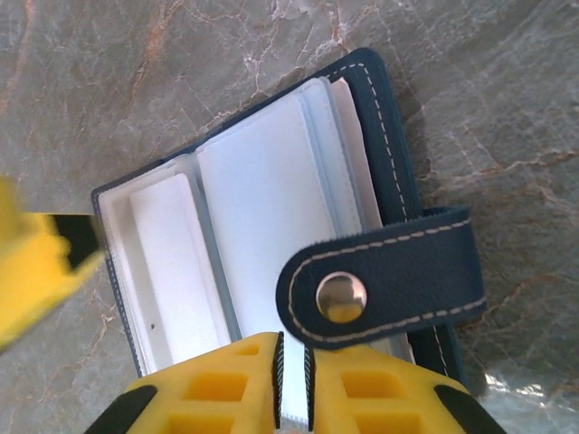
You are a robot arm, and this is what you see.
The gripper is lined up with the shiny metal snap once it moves 0.008 m right and 0.031 m up.
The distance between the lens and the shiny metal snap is 0.065 m.
